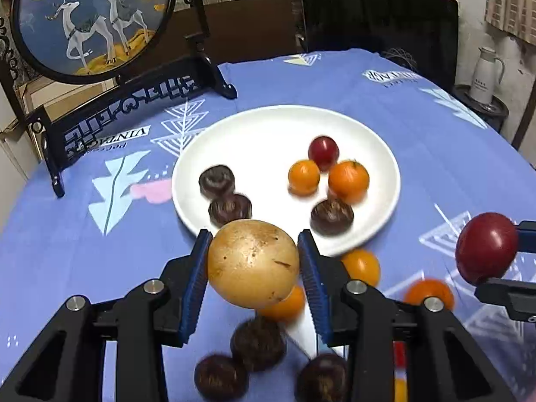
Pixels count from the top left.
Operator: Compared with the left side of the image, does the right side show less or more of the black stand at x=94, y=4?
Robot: less
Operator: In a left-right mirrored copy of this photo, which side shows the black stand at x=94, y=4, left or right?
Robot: right
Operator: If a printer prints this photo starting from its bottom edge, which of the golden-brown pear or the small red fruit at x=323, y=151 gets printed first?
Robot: the golden-brown pear
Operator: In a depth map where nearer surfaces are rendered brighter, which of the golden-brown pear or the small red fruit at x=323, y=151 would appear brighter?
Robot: the golden-brown pear
